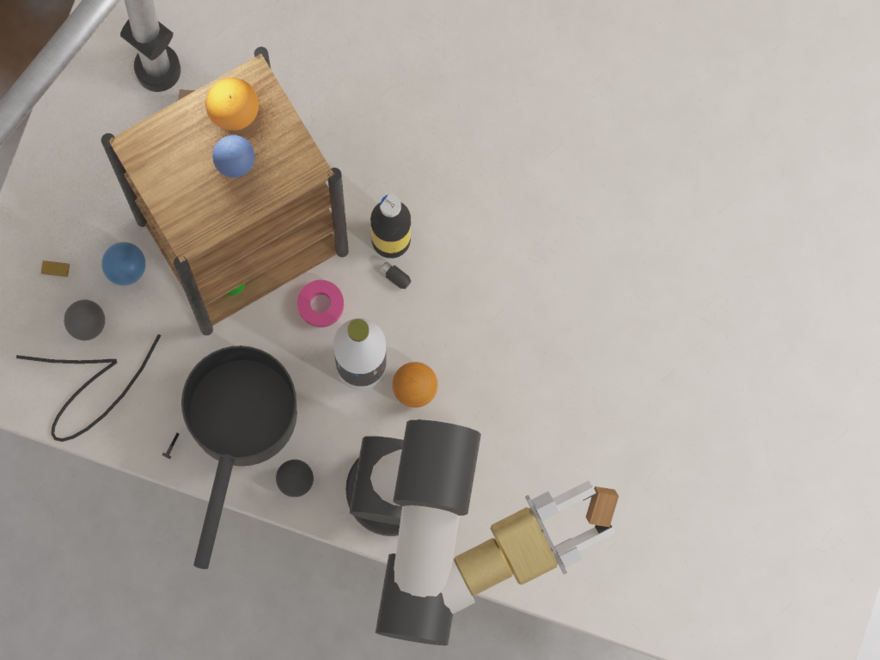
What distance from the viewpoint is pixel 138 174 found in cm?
353.6

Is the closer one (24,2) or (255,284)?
(255,284)

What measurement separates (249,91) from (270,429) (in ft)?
2.139

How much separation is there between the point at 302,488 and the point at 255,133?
612 millimetres

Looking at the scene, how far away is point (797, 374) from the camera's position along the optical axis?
398.8 centimetres

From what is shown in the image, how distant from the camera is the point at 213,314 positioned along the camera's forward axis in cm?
398.0

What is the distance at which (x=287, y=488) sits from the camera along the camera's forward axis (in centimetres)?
389.5

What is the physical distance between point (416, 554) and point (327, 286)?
53.6 cm

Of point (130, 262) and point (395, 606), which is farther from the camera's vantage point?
point (130, 262)

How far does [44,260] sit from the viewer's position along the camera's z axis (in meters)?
3.993

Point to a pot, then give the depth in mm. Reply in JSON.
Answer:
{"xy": [236, 419], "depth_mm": 3958}

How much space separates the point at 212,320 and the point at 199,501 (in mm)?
969

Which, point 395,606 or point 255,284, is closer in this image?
point 395,606

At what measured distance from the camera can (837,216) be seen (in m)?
4.034

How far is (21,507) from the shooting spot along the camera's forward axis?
4.876m

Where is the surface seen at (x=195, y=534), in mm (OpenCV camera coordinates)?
(-454, 381, 4871)

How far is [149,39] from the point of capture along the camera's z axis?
12.599 ft

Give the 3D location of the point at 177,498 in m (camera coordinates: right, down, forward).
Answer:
(-0.489, 0.313, 4.883)
